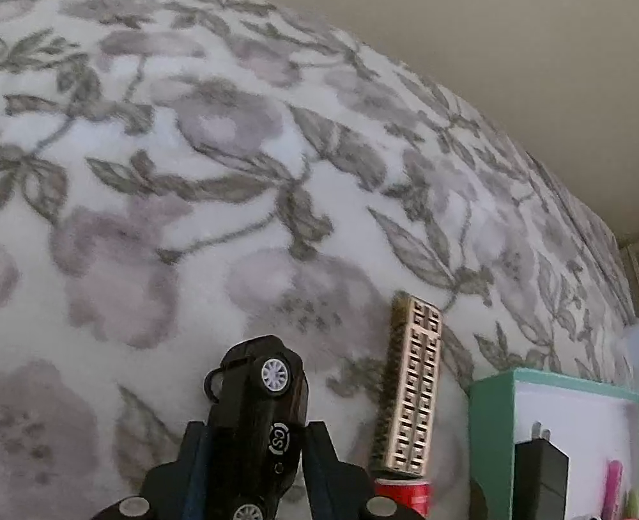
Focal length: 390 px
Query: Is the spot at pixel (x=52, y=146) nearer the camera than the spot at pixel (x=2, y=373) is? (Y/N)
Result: N
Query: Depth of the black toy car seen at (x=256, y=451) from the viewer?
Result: Approximately 9.5 centimetres
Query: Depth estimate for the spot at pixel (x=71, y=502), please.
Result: Approximately 8.9 centimetres
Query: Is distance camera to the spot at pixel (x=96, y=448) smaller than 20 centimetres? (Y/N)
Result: Y
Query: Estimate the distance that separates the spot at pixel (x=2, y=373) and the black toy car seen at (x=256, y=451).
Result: Approximately 9.3 centimetres
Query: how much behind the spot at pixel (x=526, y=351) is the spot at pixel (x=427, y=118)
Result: Approximately 7.4 centimetres
